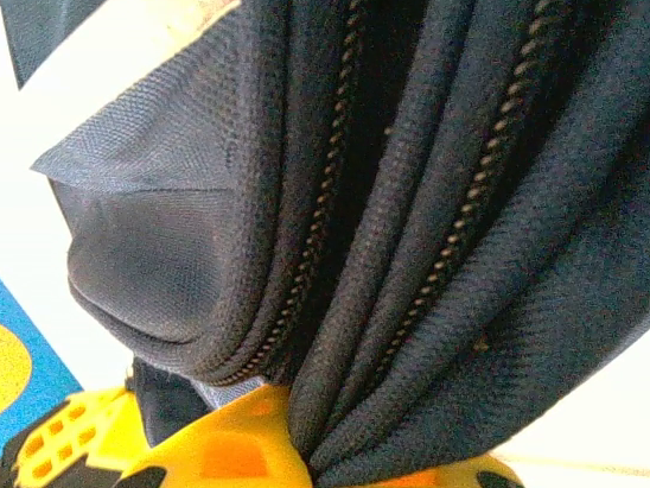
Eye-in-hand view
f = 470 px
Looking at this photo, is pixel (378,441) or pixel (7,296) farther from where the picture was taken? pixel (7,296)
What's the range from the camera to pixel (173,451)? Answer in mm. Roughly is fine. 66 mm
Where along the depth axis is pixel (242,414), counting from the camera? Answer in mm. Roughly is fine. 72 mm
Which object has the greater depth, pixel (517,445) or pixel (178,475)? pixel (517,445)
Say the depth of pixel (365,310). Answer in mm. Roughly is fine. 61 mm
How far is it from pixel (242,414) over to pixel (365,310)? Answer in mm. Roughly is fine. 28 mm
